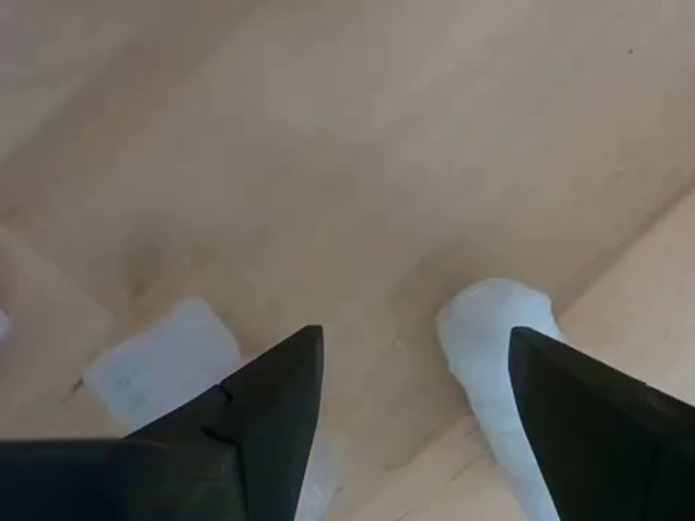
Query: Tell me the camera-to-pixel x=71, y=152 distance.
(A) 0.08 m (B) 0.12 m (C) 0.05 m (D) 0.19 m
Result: (B) 0.12 m
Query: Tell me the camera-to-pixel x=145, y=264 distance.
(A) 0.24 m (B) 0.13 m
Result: (B) 0.13 m
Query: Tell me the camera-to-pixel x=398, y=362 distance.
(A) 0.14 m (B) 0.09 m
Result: (A) 0.14 m
